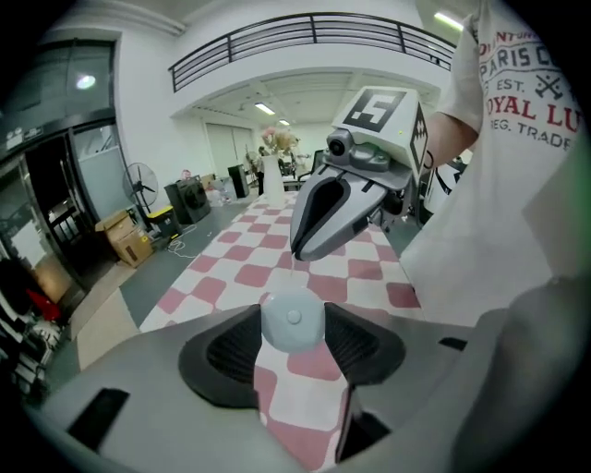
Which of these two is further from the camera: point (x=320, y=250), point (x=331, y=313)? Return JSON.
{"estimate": "point (x=320, y=250)"}
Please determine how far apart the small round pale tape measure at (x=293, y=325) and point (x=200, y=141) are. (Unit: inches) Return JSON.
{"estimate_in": 173.7}
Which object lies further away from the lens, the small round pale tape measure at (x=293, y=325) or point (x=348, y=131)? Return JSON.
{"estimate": "point (x=348, y=131)"}
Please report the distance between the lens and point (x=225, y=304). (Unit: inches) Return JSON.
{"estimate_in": 10.1}
